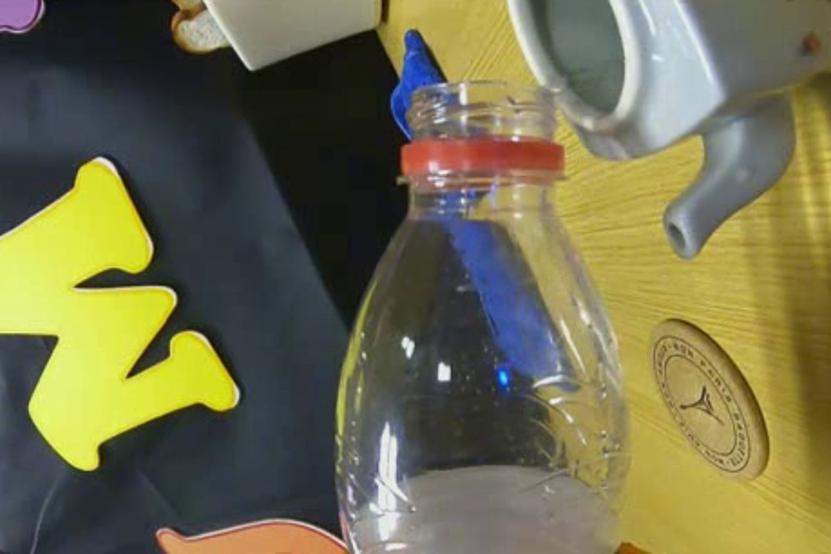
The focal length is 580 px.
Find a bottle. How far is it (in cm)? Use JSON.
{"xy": [480, 381], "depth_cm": 9.0}
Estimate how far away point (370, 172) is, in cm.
56.0
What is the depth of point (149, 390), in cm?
54.9
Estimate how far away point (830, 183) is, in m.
0.156
